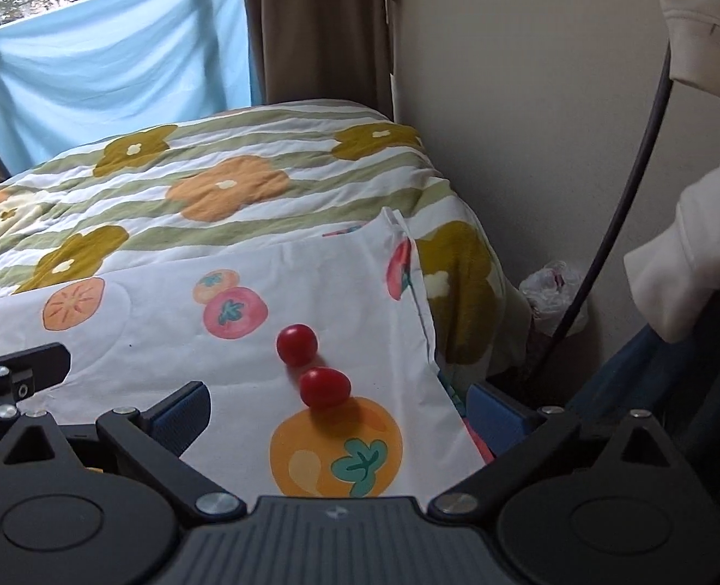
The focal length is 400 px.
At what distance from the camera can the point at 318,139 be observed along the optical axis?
1.017m

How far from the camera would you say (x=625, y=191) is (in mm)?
378

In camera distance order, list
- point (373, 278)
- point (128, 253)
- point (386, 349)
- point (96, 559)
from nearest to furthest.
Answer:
point (96, 559) → point (386, 349) → point (373, 278) → point (128, 253)

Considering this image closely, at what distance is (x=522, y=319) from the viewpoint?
0.697 meters

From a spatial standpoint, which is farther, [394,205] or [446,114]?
[446,114]

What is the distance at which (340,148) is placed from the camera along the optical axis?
3.184 feet

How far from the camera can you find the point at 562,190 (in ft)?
2.321

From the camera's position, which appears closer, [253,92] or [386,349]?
[386,349]

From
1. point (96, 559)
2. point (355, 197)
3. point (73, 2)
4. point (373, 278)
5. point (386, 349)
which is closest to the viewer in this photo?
point (96, 559)

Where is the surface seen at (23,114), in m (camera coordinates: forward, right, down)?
(1.097, -1.343, -0.725)

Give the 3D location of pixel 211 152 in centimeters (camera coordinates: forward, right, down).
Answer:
(97.5, -38.7, -37.0)

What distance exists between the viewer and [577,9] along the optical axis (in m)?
0.496

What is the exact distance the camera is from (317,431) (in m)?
0.263

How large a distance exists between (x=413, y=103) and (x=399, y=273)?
107.9 cm

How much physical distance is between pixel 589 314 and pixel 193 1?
5.165 ft

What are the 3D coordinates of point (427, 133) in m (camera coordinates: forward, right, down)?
(1.210, 0.219, -0.502)

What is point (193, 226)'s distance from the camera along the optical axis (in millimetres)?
742

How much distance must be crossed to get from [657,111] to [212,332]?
1.566ft

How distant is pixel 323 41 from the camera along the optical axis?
1235 mm

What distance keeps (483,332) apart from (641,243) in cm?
31.4

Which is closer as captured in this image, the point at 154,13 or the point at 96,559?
the point at 96,559

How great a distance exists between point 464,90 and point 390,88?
1.584 feet

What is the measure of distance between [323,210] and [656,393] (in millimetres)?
664
